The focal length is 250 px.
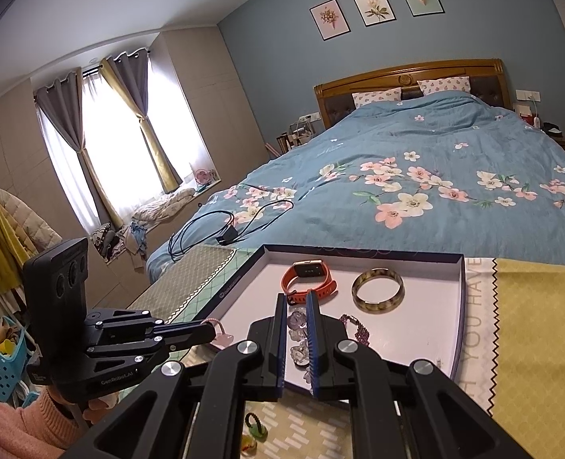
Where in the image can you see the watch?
(309, 277)

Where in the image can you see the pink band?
(219, 324)

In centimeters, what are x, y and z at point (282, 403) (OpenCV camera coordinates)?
(-0.2, 16.4, 19.0)

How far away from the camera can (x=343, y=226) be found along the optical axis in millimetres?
537

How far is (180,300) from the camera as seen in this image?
15.92 inches

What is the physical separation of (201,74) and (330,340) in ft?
9.62

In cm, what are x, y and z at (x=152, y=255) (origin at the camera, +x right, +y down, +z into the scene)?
(-63.0, 11.7, 106.8)

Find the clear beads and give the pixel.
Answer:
[298, 335]

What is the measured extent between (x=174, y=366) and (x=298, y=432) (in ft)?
0.56

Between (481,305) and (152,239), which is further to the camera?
(152,239)

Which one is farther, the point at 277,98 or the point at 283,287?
the point at 277,98

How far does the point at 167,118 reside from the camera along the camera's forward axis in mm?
2324

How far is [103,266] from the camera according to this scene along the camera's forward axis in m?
1.64

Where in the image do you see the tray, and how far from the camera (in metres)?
(459, 315), 0.174 metres

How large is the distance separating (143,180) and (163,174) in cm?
23.2

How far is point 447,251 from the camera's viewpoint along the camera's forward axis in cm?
37.3

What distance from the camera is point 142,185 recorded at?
2282 mm

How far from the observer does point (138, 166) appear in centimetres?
221.7

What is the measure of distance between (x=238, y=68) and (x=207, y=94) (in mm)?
612

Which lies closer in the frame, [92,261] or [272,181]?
[272,181]

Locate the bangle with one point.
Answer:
(378, 290)

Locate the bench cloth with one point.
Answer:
[545, 343]

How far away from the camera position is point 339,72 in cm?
197.1
